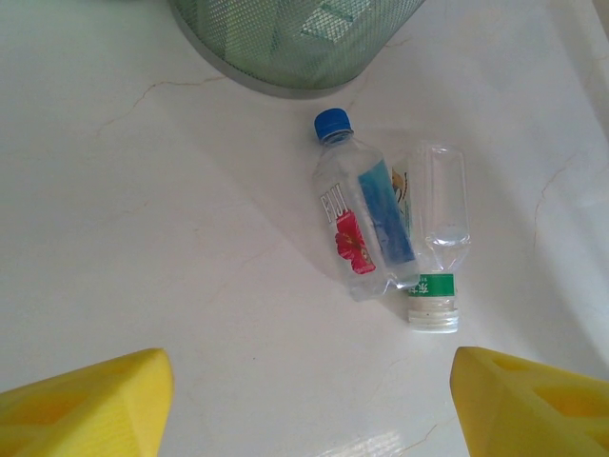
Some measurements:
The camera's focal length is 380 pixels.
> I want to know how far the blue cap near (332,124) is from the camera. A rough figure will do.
The z-distance from the camera to the blue cap near (332,124) is 320 millimetres.
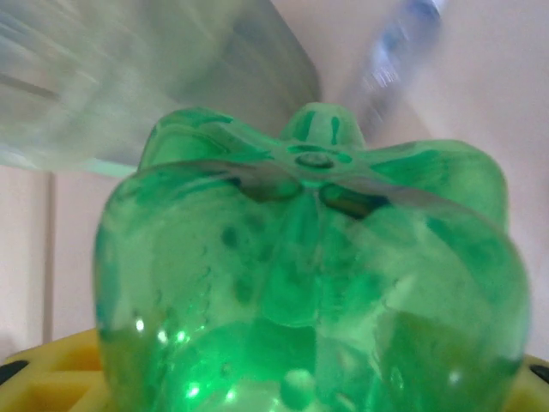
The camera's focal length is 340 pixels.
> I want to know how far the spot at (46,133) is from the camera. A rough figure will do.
The z-distance from the camera to the spot at (46,133) is 205 millimetres.
